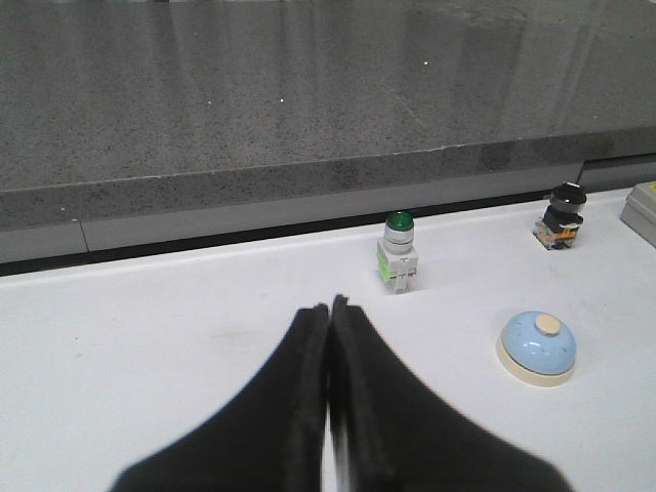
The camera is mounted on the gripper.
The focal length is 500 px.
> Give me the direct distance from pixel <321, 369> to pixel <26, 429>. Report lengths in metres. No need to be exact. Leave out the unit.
0.37
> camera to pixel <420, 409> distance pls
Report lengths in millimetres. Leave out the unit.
74
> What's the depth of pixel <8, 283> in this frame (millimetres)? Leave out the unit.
480
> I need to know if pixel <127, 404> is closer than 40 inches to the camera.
yes
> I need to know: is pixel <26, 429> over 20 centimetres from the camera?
yes
